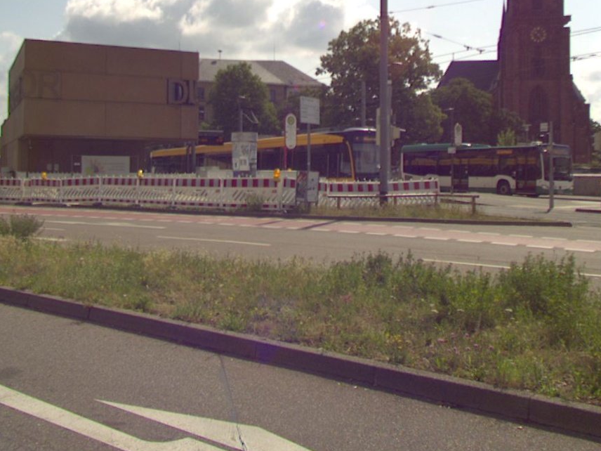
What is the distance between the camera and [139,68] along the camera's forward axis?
117 ft

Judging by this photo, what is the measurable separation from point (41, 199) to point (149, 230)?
527 inches

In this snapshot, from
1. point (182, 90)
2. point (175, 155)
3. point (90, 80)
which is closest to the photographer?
point (90, 80)

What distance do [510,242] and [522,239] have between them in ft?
2.42

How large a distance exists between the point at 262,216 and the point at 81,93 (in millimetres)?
18039

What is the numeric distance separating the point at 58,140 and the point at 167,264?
28.9 metres

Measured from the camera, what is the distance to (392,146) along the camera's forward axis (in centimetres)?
2595

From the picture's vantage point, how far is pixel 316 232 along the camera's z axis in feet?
52.4

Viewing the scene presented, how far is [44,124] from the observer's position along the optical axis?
1332 inches

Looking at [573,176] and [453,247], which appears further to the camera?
[573,176]

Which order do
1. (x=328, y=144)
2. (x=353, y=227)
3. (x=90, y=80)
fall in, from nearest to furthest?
(x=353, y=227) → (x=328, y=144) → (x=90, y=80)

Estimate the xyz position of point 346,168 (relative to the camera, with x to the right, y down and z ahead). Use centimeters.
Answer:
(211, -263, 3291)

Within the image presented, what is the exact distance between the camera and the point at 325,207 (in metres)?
20.6

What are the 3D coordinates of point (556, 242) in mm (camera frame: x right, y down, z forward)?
(5093, 304, 14462)

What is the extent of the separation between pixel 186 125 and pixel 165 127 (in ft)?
3.90

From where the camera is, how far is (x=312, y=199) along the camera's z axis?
2073 centimetres

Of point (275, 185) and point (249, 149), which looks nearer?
point (275, 185)

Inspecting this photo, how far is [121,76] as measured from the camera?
116ft

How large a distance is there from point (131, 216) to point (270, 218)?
425 centimetres

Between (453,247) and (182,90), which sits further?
(182,90)

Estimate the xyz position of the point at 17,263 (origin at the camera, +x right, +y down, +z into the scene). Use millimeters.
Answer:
(-3875, 504, 9474)

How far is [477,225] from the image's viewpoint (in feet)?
60.6

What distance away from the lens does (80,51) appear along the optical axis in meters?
34.4
